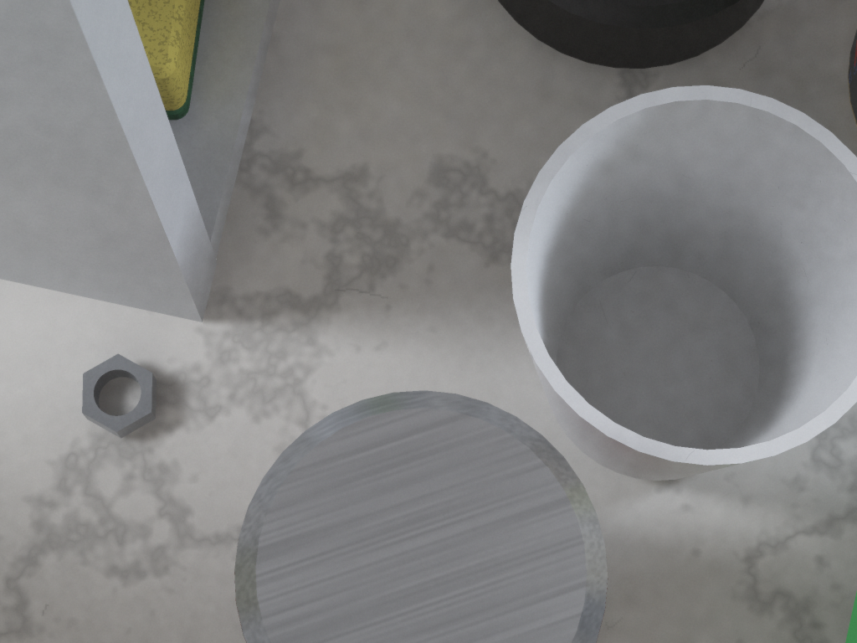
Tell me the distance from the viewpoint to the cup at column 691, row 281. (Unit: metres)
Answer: Its depth is about 0.515 metres.
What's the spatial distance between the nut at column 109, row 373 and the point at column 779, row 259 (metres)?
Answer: Best guess: 0.156 metres.
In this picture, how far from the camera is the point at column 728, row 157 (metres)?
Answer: The depth is 0.457 metres.
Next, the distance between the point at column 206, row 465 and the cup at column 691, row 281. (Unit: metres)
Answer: About 0.122 metres apart.
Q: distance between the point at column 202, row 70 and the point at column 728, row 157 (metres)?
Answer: roughly 0.132 metres
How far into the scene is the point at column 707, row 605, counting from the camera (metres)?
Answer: About 0.502 metres.
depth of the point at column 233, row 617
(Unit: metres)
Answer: 0.501 metres from the camera.
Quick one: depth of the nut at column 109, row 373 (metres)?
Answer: It's roughly 0.507 metres from the lens.
